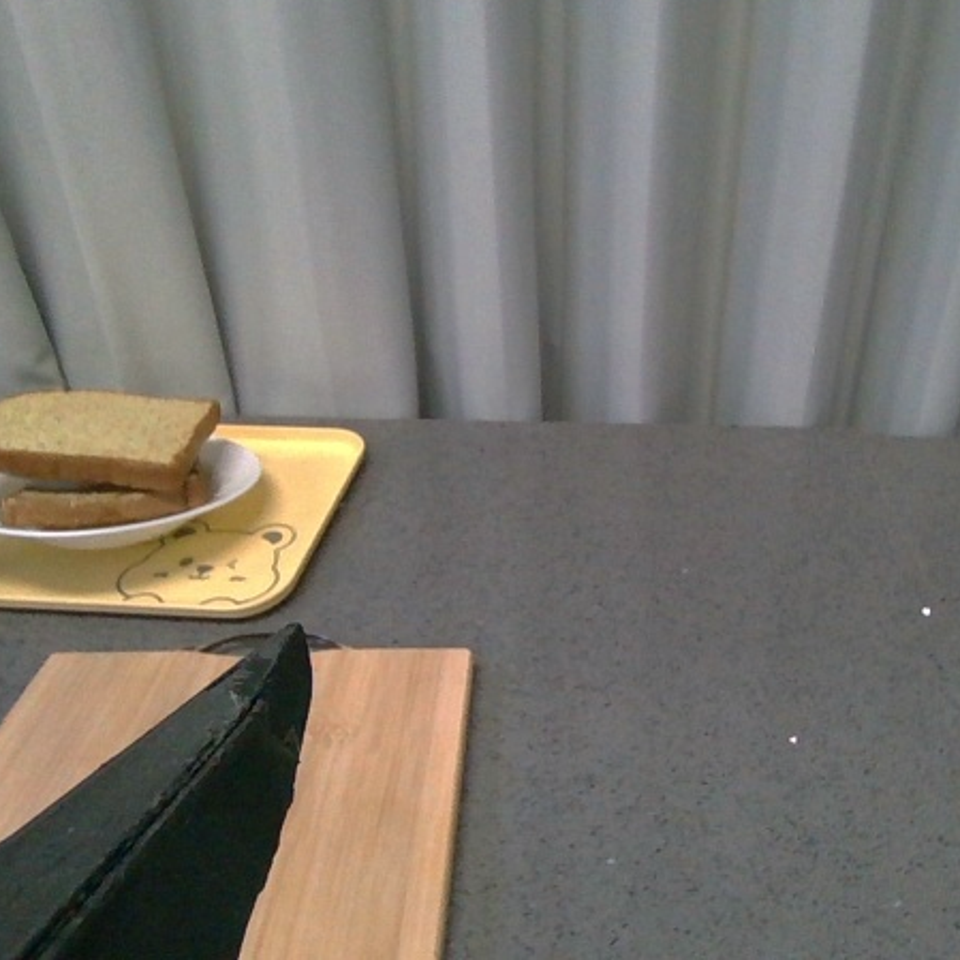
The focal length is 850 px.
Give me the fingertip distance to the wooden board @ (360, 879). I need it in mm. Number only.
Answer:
313
